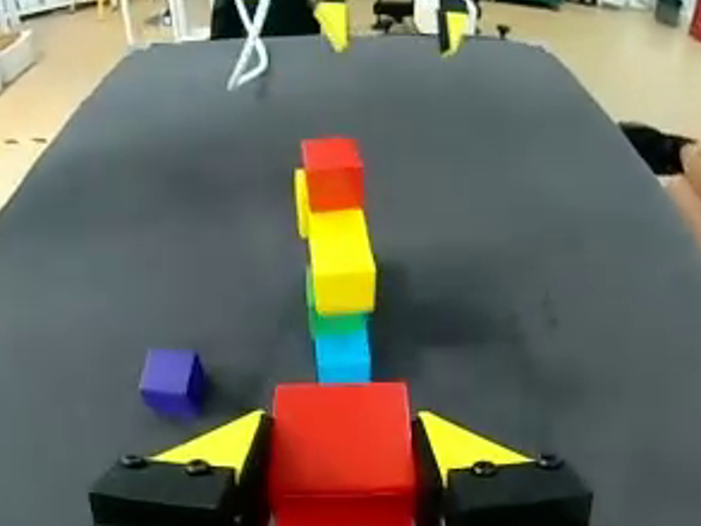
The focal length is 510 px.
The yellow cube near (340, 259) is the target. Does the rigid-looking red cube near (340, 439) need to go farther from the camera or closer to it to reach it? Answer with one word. Farther.
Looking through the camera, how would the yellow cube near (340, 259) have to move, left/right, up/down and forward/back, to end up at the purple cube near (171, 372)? 9.7 centimetres left / 6.5 centimetres down / 1.2 centimetres forward.
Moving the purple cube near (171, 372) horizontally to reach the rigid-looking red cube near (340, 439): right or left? Right.
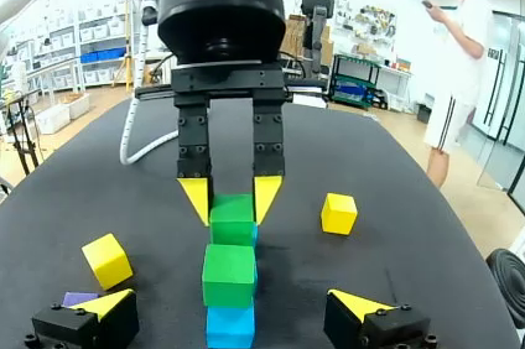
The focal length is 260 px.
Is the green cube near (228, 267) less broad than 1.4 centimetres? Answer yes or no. No.
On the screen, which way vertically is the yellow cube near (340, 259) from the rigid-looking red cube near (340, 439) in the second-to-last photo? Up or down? Up.
